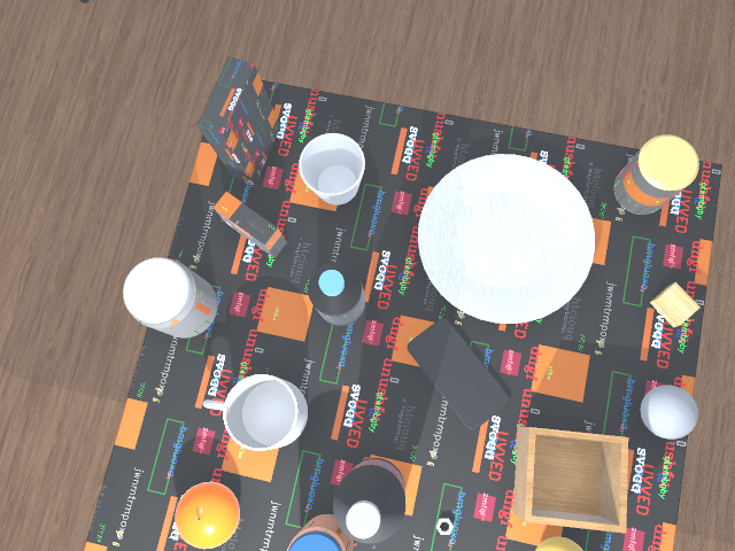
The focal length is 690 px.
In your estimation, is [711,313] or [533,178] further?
[711,313]

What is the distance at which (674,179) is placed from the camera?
847mm

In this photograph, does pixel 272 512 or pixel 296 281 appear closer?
pixel 272 512

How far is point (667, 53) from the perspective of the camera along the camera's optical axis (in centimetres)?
194.6

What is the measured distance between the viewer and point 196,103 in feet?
6.51

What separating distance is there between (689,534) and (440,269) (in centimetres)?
120.1

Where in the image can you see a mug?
[263, 412]

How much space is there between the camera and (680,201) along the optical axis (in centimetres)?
95.4

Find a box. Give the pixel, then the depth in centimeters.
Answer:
[240, 121], 84.8 centimeters

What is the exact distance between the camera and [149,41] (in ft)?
6.67

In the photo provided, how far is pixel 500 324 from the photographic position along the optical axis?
93.1 cm

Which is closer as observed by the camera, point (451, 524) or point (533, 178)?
point (451, 524)

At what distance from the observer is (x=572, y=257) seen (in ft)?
3.06

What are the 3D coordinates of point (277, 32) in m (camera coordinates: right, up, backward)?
(-0.265, 0.714, -2.019)

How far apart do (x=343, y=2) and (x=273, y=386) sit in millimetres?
1461

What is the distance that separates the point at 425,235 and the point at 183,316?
13.33 inches

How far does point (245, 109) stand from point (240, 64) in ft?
0.17

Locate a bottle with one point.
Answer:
(371, 499)

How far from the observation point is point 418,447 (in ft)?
2.96

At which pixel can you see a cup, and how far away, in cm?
(332, 168), 98.5 cm

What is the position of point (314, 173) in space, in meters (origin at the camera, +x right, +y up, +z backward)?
(-0.075, 0.142, -0.961)
